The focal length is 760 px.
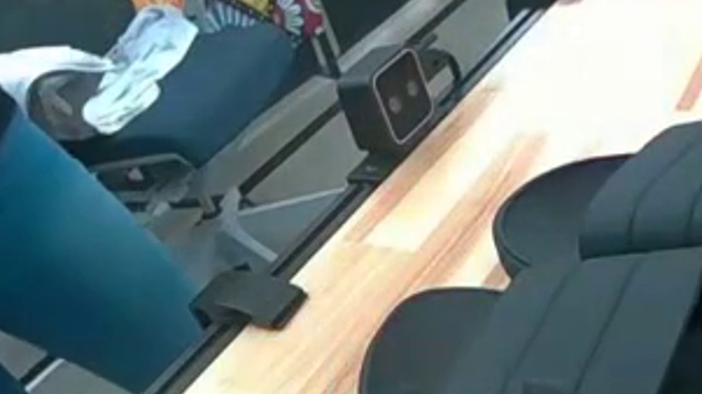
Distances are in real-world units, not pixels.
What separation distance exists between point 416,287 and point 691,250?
14.5 cm

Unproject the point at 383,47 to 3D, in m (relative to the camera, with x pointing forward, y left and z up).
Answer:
(0.442, -0.020, 0.084)

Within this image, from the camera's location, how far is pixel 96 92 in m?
1.676

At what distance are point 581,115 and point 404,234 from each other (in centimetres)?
12.5

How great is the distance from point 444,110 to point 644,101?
11.6 cm

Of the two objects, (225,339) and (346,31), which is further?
(346,31)

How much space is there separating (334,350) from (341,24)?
277.8cm

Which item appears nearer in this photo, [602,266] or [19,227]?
[602,266]

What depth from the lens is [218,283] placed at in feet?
1.240

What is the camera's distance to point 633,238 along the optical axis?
24.0 centimetres

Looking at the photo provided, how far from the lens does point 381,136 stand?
424mm

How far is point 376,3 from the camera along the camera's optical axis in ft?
10.379

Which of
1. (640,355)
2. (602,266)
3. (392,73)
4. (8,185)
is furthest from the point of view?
(8,185)

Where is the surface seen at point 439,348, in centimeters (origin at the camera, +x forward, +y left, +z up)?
(25.9, -3.1, -5.3)

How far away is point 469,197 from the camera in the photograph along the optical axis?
385mm

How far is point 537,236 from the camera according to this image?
30.1 centimetres

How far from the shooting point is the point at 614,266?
0.225m

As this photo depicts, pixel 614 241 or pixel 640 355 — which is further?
pixel 614 241

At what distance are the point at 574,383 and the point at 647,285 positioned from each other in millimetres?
40

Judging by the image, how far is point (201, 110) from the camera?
1.580 m

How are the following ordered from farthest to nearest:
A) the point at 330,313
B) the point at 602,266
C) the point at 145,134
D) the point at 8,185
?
1. the point at 145,134
2. the point at 8,185
3. the point at 330,313
4. the point at 602,266

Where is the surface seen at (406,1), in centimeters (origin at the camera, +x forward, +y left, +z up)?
(332.4, -24.7, 82.9)

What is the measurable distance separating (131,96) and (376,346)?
1.496 metres
